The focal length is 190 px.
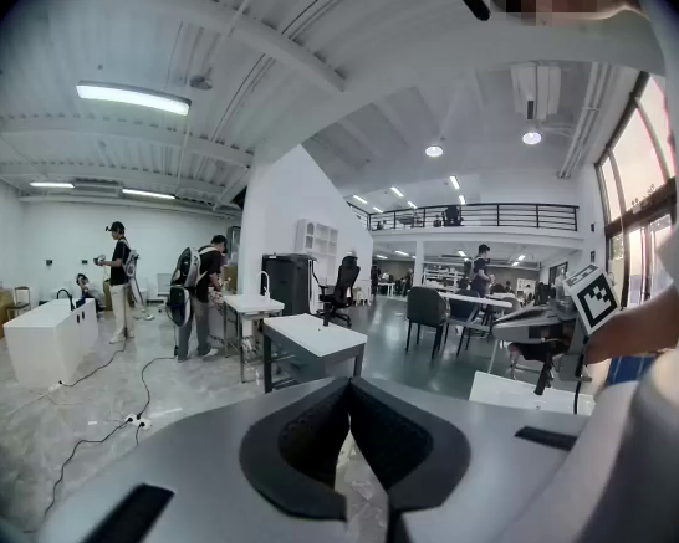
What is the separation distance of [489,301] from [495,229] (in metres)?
4.884

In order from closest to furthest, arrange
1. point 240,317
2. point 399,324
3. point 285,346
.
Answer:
point 285,346 → point 240,317 → point 399,324

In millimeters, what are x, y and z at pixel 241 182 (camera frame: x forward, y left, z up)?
(2991, 1721, 1596)

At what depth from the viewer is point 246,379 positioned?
1.646 metres

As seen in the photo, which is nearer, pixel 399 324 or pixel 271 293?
pixel 271 293

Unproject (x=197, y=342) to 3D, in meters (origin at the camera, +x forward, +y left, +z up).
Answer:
(2.247, 2.072, -0.986)

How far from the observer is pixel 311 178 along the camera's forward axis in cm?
393.2

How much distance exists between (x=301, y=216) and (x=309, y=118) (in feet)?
7.457

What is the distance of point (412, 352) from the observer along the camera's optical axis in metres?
2.033

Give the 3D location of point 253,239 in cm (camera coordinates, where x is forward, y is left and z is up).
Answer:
(235.8, 113.4, 43.4)

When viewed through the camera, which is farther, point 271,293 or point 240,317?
point 271,293

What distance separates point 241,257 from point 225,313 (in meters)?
0.775

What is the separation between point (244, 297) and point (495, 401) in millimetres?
2331

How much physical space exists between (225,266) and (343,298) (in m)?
2.144

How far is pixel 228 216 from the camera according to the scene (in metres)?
4.621

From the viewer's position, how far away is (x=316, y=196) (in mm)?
4063

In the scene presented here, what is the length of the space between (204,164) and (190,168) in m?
0.362

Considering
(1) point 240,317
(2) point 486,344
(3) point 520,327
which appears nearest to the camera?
(3) point 520,327

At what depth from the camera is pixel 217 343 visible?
222.0 cm

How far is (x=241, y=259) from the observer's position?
2.384 metres

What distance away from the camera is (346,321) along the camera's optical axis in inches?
123.20

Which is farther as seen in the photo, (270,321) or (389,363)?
(389,363)

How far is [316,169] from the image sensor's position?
13.217ft
